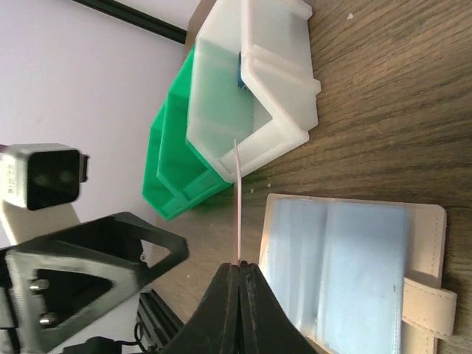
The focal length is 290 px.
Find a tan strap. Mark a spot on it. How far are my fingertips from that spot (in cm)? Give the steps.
Where the fingertips would meet: at (239, 280), depth ≈ 9.5 cm
Tan strap: at (428, 306), depth ≈ 13.6 cm
Forward = object depth − fingertip depth = 13.6 − 9.5 = 4.1 cm
Right of the fingertips ≈ 9.1 cm
Down from the fingertips ≈ 2.8 cm
Distance = √(forward² + right² + down²) = √(4.1² + 9.1² + 2.8²) = 10.4 cm
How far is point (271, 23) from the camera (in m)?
0.243
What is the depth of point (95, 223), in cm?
22.2
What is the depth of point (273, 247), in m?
0.258
